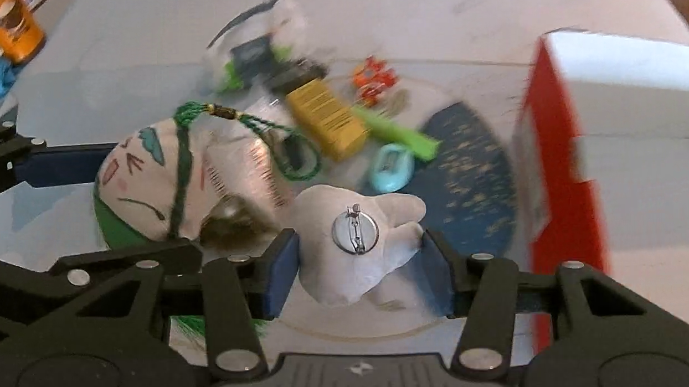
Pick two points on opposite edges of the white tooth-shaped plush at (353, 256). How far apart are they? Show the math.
True size ~ 3.9 cm
Endpoints: (348, 304), (360, 195)
Apparent size = sqrt((360 - 348)**2 + (304 - 195)**2) = 110 px
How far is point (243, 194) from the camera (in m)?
0.277
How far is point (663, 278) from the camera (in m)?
0.245
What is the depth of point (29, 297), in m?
0.082
